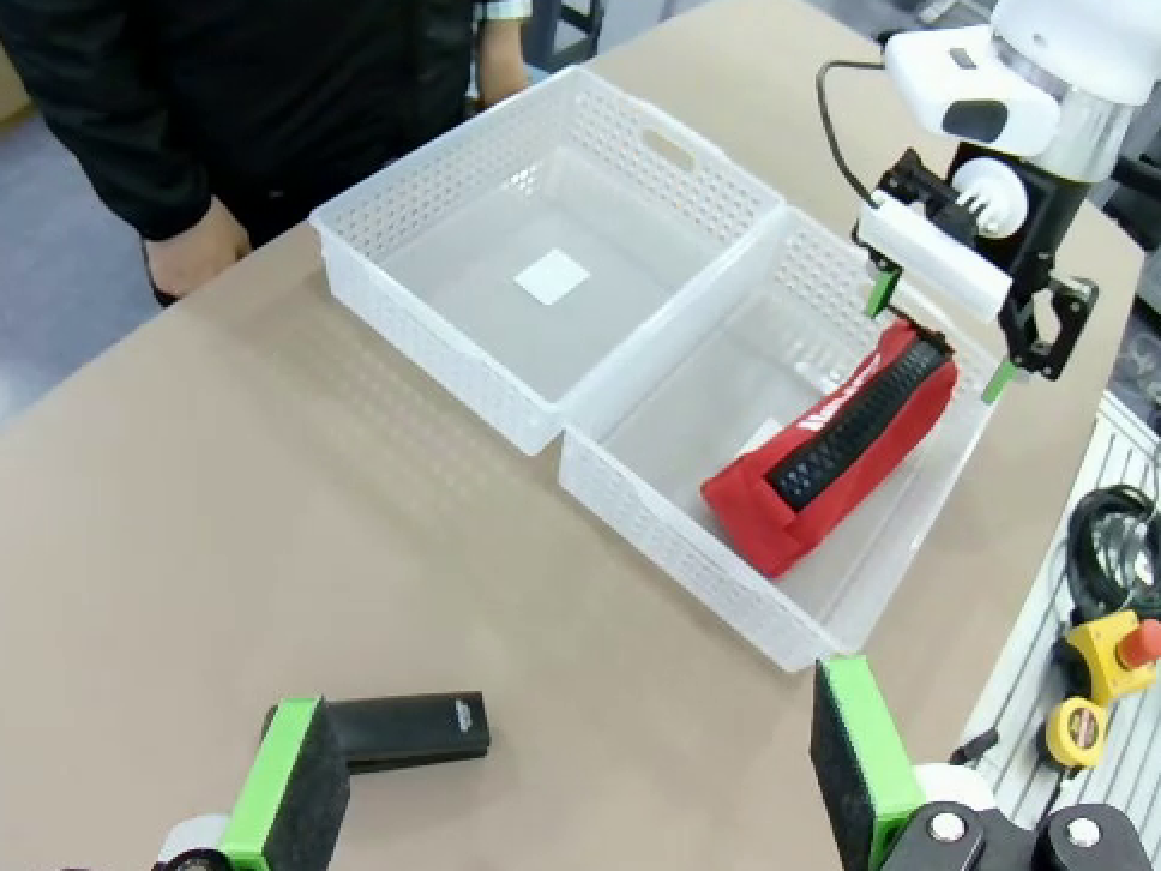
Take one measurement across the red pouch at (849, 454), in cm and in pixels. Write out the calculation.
Physical size ~ 6.3 cm
Edge pixels: (810, 409), (876, 486)
Size in the image = sqrt((876 - 810)**2 + (486 - 409)**2) = 101 px
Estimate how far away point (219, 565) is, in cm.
49.3
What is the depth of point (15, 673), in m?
0.437
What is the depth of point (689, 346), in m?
0.614
